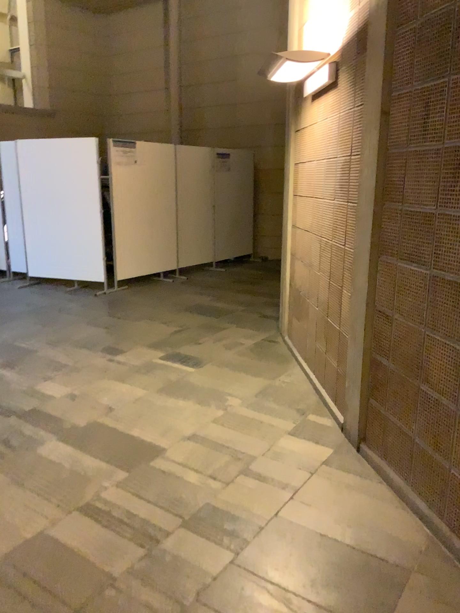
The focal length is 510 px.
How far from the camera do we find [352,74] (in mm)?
2699

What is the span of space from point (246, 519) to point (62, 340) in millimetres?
2968

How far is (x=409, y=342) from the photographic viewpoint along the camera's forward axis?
89.1 inches

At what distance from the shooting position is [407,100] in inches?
85.7

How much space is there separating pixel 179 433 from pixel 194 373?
0.93 m

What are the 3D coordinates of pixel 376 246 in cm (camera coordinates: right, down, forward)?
(73, -26, 252)

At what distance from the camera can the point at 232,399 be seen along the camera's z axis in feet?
11.3

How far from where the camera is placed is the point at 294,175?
13.0ft

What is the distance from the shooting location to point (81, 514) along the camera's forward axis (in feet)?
7.41

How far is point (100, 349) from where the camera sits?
4.41 metres

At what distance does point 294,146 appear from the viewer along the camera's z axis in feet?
13.2

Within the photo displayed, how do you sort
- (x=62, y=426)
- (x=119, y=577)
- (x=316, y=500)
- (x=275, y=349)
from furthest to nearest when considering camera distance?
(x=275, y=349), (x=62, y=426), (x=316, y=500), (x=119, y=577)

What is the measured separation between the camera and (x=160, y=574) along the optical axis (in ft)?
6.31

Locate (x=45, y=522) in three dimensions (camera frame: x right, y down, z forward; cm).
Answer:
(-80, 97, 221)

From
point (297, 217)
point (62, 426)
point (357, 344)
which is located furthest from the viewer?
point (297, 217)

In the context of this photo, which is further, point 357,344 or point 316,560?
point 357,344

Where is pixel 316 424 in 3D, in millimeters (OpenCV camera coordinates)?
(531, 756, 3098)

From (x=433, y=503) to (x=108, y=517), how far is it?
4.60ft

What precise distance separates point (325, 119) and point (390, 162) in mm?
1033

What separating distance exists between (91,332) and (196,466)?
2598 millimetres

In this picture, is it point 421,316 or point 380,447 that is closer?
point 421,316

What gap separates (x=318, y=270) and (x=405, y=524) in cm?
170

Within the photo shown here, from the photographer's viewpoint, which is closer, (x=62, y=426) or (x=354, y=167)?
(x=354, y=167)
